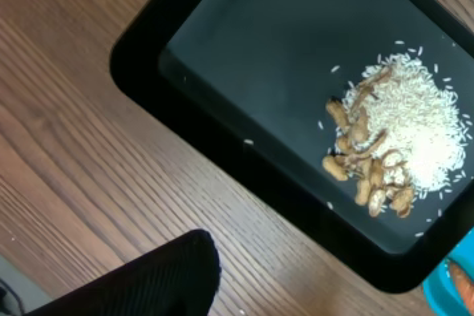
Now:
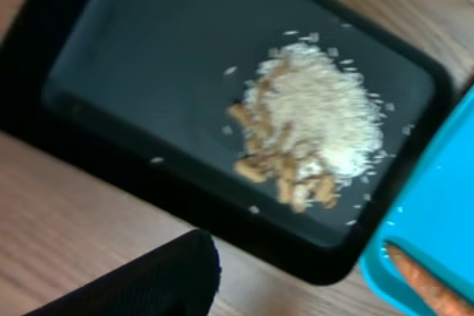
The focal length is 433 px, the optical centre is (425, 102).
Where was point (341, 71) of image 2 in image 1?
[440, 87]
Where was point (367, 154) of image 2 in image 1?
[447, 172]
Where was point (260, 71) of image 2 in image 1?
[364, 74]
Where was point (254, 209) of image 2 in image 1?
[329, 205]
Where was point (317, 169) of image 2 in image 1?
[401, 179]
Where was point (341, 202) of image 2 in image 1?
[414, 213]
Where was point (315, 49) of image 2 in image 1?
[417, 62]
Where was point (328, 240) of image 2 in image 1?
[395, 248]
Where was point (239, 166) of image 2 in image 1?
[325, 162]
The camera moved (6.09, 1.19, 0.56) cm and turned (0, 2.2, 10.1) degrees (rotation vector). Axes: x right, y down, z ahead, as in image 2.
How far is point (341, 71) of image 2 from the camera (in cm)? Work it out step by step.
Same point in image 1: (440, 87)
Lens distortion: small
Corrected for the turn = (440, 87) rotated by (0, -2.2, -10.1) degrees = (421, 86)
Disparity in x = 421 − 341 = 80 px
Pixels from centre = 421 − 425 = -4 px
Depth = (focal length × move right − pixels from centre × move ahead) / disparity = (433 × 6.09 − (-4) × 0.56) / 80 = (2636.97 − (-2.24)) / 80 = 2639.21 / 80 = 33.0 cm
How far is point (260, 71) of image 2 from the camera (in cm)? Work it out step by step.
Same point in image 1: (364, 74)
Lens distortion: small
Corrected for the turn = (364, 74) rotated by (0, -2.2, -10.1) degrees = (343, 86)
Disparity in x = 343 − 260 = 83 px
Pixels from centre = 343 − 425 = -82 px
Depth = (focal length × move right − pixels from centre × move ahead) / disparity = (433 × 6.09 − (-82) × 0.56) / 83 = (2636.97 − (-45.92)) / 83 = 2682.89 / 83 = 32.3 cm
